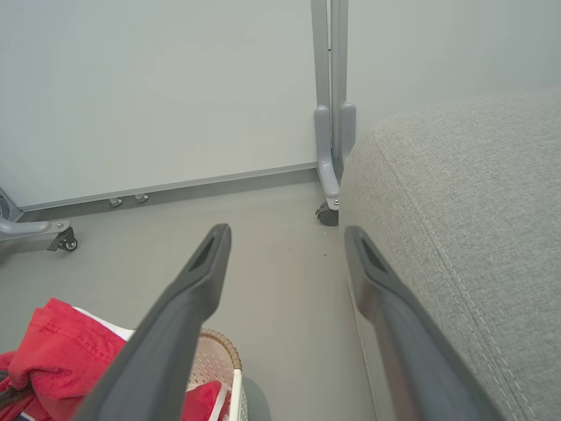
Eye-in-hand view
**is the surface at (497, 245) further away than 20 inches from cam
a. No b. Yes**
a. No

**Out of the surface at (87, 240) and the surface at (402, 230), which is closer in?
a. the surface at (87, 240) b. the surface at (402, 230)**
b. the surface at (402, 230)

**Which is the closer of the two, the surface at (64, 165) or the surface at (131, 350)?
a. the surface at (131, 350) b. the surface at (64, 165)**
a. the surface at (131, 350)

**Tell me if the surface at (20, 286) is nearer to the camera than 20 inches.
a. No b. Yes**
a. No

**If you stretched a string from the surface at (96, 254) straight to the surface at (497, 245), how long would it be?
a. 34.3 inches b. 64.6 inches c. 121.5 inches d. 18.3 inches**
a. 34.3 inches

